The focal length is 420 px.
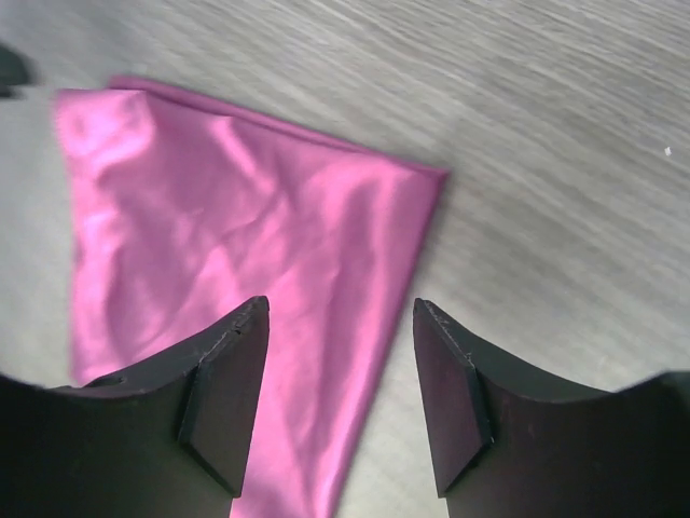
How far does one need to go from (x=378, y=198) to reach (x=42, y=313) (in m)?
0.323

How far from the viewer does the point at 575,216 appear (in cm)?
17.8

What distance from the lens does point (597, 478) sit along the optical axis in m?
0.047

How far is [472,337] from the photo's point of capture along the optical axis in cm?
10.6

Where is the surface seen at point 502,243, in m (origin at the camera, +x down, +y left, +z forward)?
(-0.007, -0.071, 0.192)

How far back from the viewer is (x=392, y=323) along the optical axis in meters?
0.218

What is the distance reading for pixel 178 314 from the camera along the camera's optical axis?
28.5 cm

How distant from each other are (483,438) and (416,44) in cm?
18.1

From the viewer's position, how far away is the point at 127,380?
75 millimetres

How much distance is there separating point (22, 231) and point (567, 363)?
1.367 ft

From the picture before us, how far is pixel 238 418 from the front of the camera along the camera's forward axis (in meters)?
0.111

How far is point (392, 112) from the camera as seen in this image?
0.676 feet

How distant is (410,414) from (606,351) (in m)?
0.099

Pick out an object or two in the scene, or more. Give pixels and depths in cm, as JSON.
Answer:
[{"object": "cloth", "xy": [216, 237], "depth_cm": 26.2}]

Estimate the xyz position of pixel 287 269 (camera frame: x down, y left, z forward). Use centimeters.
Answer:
(0.6, 3.4, 24.2)

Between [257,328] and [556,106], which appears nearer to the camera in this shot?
[257,328]

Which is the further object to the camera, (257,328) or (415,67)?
(415,67)

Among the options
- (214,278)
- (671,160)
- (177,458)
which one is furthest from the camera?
(214,278)
